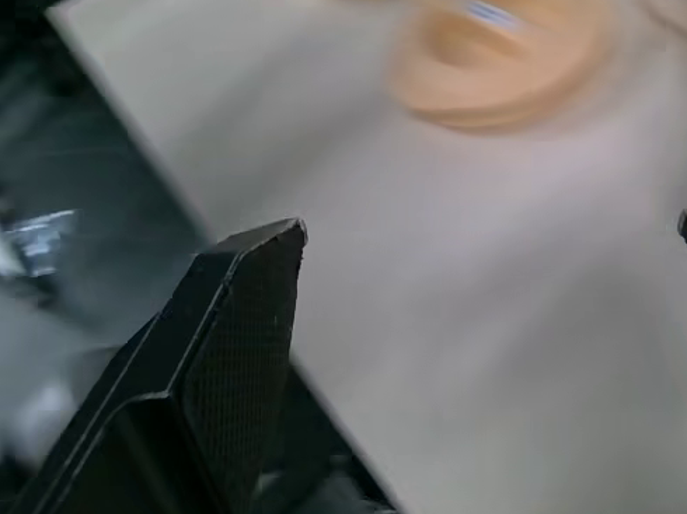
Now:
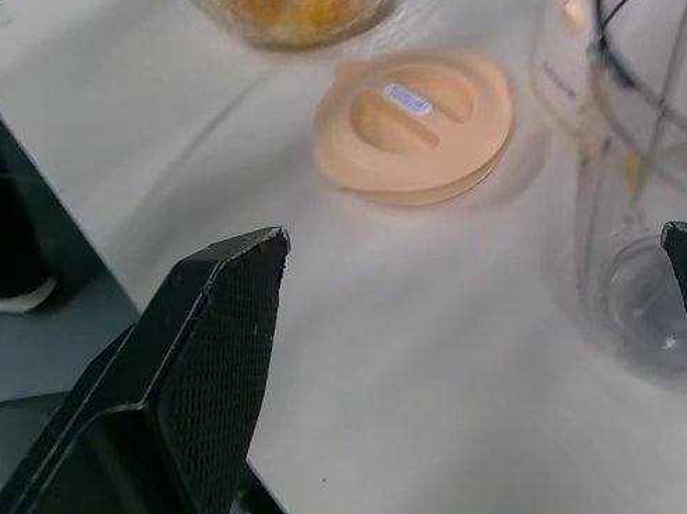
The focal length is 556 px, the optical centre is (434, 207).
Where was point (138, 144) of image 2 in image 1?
[223, 93]
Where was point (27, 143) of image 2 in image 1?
[127, 101]
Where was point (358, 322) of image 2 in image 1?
[439, 251]
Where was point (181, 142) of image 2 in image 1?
[262, 86]
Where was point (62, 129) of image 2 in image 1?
[156, 86]
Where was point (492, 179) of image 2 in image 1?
[590, 93]
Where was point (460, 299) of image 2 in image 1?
[554, 222]
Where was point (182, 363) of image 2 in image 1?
on the gripper
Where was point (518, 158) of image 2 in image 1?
[619, 68]
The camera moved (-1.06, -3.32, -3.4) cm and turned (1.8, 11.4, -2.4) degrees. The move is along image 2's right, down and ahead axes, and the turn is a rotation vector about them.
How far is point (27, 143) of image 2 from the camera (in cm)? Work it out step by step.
In image 1: (127, 101)
Lens distortion: too large to triangulate
Depth by eye ≈ 40.1 cm
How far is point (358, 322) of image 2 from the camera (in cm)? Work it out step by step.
In image 1: (439, 251)
Lens distortion: small
With the camera's turn undone = (439, 251) rotated by (-1.8, -11.4, 2.4) degrees = (325, 267)
Parallax in y = 267 - 322 = -55 px
Pixels from centre = 267 - 207 = 60 px
Depth = (focal length · move down - pixels from centre · move ahead) / parallax = (556 · (-3.32) - 60 · (-3.4)) / (-55) = (-1845.92 - (-204)) / (-55) = -1641.92 / (-55) = 29.9 cm
